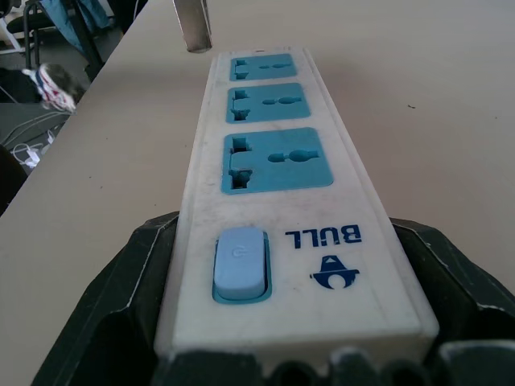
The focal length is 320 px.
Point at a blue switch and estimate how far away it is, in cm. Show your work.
Pixel: (240, 261)
Edges: (240, 227), (240, 300)
Span in the image = 300 - 227 = 73 px
Physical span: about 1.6 cm
Depth = focal length * physical span / span in the image = 320 * 1.6 / 73 = 7.0 cm
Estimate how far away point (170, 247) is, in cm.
7.9
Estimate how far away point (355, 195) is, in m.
0.083
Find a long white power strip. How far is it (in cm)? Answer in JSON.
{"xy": [278, 180], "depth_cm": 9.1}
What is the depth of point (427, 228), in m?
0.074
